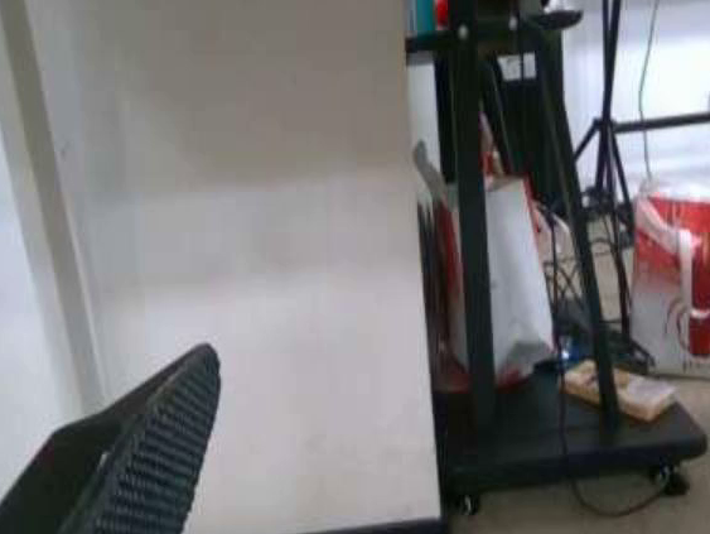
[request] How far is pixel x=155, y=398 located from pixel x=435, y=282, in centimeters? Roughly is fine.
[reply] Approx. 104 centimeters.
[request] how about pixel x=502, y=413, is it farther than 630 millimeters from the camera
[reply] Yep.
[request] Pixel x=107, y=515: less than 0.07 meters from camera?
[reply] Nope.
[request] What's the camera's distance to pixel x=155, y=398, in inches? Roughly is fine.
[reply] Approx. 4 inches.
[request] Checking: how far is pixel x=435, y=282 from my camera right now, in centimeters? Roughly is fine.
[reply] Approx. 113 centimeters.
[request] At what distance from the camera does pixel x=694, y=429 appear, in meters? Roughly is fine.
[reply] Approx. 0.91 meters.
